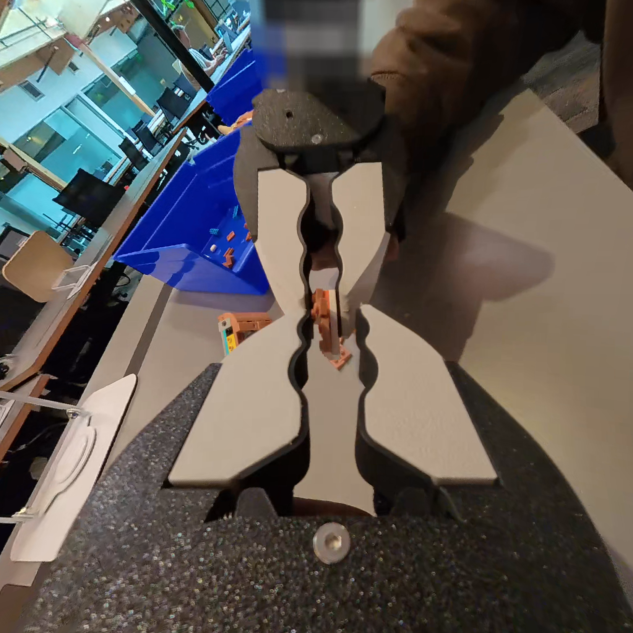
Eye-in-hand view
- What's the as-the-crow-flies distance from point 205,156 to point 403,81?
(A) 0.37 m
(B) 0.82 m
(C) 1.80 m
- (A) 0.37 m
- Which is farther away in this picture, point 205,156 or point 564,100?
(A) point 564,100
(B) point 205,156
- (A) point 564,100
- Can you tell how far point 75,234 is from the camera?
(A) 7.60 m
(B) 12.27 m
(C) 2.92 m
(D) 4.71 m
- (D) 4.71 m
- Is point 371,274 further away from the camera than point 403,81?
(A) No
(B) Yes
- (A) No
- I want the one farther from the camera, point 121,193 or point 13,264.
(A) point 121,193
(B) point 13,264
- (A) point 121,193
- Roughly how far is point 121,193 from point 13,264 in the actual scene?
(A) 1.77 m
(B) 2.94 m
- (A) 1.77 m
